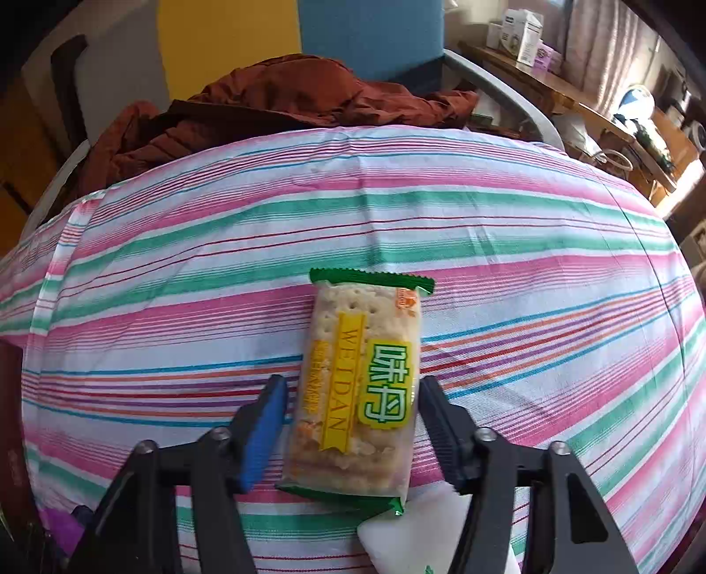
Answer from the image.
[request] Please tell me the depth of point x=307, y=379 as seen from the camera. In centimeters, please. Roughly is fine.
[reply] About 11 cm.
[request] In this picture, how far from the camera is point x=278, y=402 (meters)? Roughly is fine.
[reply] Maybe 0.10 m.
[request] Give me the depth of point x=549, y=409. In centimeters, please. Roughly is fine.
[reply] The camera is 11 cm from point x=549, y=409.
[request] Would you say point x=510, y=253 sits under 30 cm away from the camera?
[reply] Yes.
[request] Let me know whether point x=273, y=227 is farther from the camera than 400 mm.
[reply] No.
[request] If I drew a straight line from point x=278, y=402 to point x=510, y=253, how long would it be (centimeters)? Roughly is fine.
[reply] Best guess: 16 cm.
